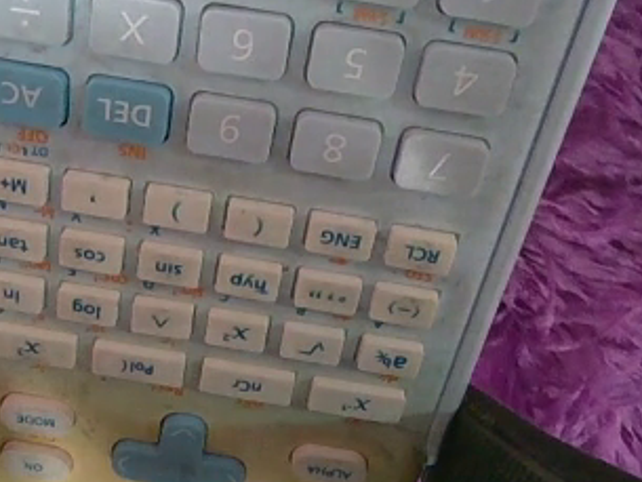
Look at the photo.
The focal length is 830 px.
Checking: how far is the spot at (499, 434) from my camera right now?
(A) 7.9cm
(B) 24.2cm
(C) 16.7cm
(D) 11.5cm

(D)

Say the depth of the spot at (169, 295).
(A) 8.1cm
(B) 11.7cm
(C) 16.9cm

(B)

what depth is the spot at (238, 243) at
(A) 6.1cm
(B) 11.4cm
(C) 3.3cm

(B)

